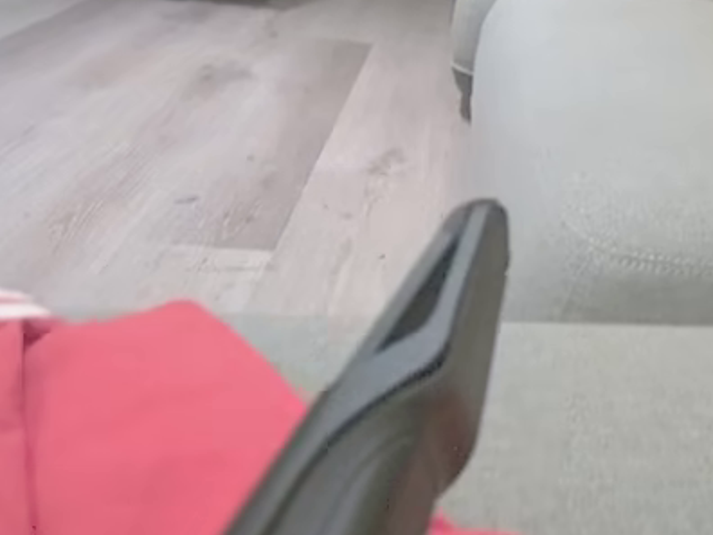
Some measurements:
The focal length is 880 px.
Q: How much farther off is pixel (31, 114) than pixel (108, 262)? Answer in a sentence.
A: That's about 44 centimeters.
Q: How far away from the viewer does pixel (278, 44) sit? Tell me briefly.
A: Around 224 centimeters.
Q: Which sits closer to the camera, pixel (370, 112) or pixel (62, 245), in this frame? Answer in a sentence.
A: Pixel (62, 245) sits closer.
Q: How far away from the viewer does pixel (598, 69) sit? Answer in a sentence.
A: Pixel (598, 69) sits about 93 centimeters away.
Q: i need the depth for pixel (229, 125)
Answer in a sentence.
A: It's roughly 173 centimeters from the lens.
